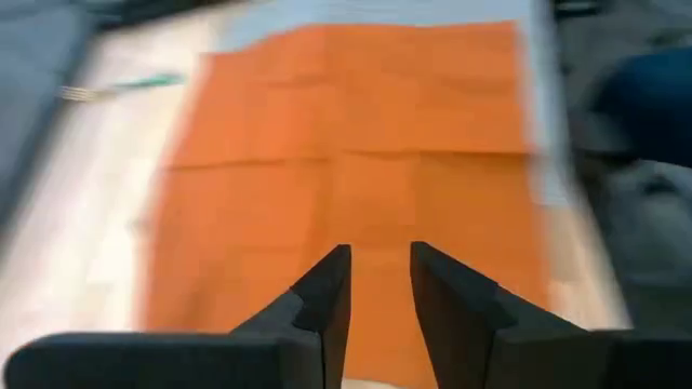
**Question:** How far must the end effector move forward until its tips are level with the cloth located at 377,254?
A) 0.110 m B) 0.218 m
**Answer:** B

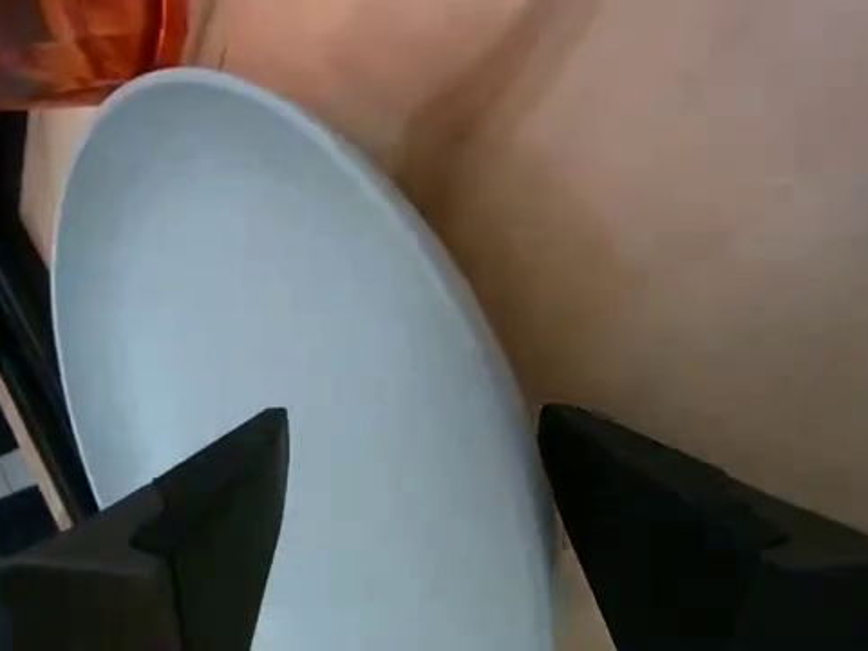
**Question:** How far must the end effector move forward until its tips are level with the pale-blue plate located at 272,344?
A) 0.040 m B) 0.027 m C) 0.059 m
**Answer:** C

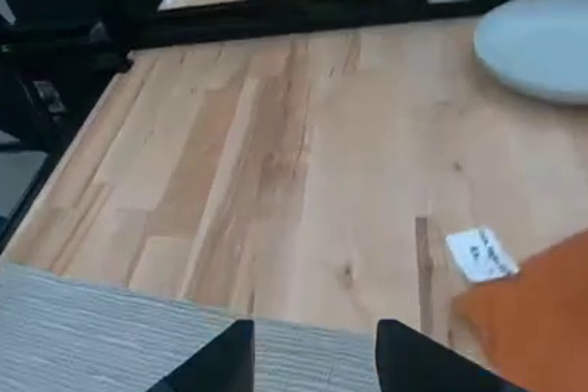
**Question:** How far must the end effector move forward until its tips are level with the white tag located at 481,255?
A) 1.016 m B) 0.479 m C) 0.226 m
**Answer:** C

